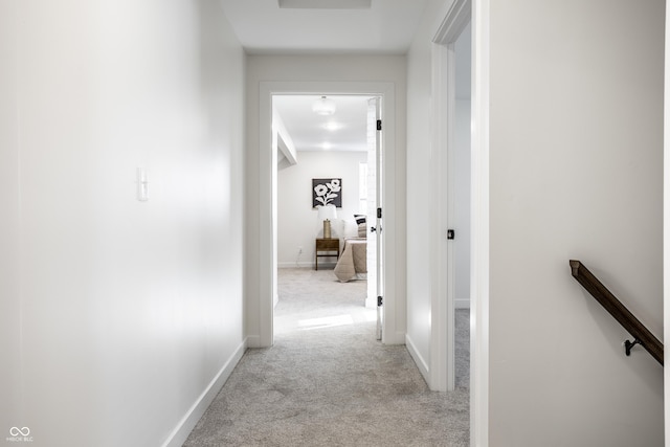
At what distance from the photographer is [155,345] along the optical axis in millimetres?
1762

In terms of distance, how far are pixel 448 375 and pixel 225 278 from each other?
1439 millimetres

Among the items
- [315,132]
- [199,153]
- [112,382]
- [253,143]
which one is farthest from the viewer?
[315,132]

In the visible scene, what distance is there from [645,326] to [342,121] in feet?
16.9

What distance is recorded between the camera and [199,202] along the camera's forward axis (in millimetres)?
2326

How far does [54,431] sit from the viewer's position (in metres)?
1.16

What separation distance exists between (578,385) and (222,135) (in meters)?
2.20

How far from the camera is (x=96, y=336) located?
133 centimetres

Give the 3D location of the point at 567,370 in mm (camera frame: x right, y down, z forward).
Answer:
(834, 525, 1687)

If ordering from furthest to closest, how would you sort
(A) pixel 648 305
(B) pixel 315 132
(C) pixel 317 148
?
1. (C) pixel 317 148
2. (B) pixel 315 132
3. (A) pixel 648 305

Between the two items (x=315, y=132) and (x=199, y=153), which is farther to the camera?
(x=315, y=132)

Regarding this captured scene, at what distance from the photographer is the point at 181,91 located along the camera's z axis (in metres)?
2.04

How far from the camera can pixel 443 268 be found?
8.67 feet

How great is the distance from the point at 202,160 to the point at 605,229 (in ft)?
5.96

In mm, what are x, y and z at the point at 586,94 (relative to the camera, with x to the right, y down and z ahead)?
(898, -459, 1680)

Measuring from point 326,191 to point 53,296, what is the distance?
26.6ft

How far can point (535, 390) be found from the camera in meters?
1.68

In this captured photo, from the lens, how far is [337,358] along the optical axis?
331cm

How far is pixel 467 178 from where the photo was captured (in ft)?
17.1

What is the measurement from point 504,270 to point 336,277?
5773 mm

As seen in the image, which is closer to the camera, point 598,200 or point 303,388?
point 598,200

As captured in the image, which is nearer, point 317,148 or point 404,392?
point 404,392

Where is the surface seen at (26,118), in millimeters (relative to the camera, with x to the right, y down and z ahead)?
(-702, -238, 1073)
